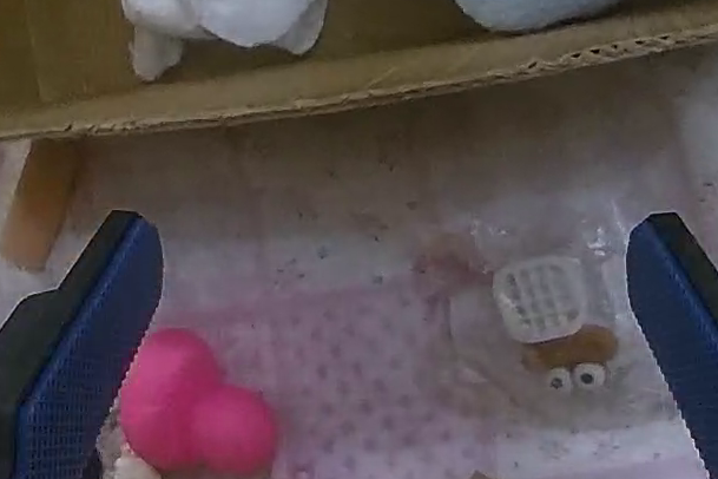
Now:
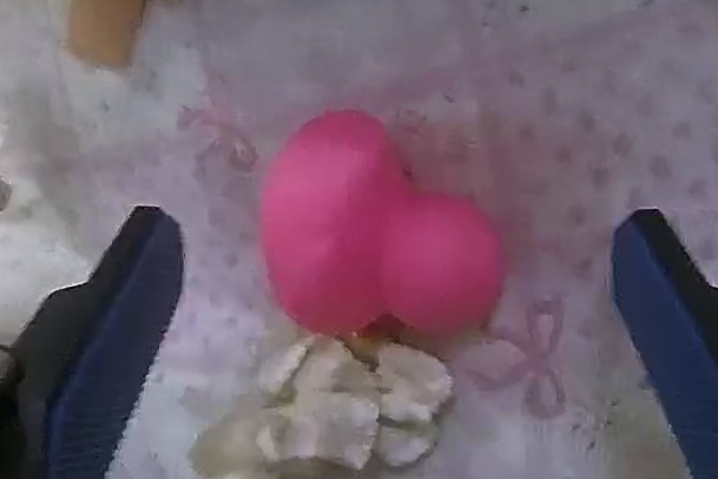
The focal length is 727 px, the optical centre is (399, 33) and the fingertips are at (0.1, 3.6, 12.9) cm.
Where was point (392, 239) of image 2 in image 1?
[202, 411]
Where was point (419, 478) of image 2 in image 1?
out of view
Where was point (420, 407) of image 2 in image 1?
out of view
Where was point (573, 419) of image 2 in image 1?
out of view
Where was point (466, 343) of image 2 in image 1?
out of view
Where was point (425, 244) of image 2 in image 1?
[223, 419]
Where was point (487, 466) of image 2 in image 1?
out of view
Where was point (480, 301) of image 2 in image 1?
[261, 460]
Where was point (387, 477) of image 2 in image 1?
out of view
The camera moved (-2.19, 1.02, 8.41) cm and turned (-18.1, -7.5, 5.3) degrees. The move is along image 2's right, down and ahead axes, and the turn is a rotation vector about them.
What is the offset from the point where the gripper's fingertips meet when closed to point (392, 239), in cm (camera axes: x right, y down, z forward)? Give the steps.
In image 1: (202, 411)
Lens distortion: too large to triangulate
Depth ≈ 12.6 cm
Right of the camera = (x − centre x) × depth ÷ focal length = (392 − 399) × 12.6 ÷ 727 = -0.1 cm
Down from the camera = (y − centre y) × depth ÷ focal length = (239 − 33) × 12.6 ÷ 727 = 3.6 cm
From the fingertips = (right, down, depth) − fingertips = (-0.1, 3.6, 12.6) − (0.1, 3.6, 12.9) = (-0.2, 0.0, -0.3) cm
Is that point where the fingertips would close? yes
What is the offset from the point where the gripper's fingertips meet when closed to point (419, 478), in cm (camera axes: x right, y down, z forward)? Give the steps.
In image 1: out of view, so can't triangulate
Depth ≈ 13.7 cm
Right of the camera ≈ 0.4 cm
Down from the camera ≈ 9.7 cm
From the fingertips = (right, down, depth) − fingertips = (0.4, 9.7, 13.7) − (0.1, 3.6, 12.9) = (0.3, 6.1, 0.8) cm
Is that point where the fingertips would close? no
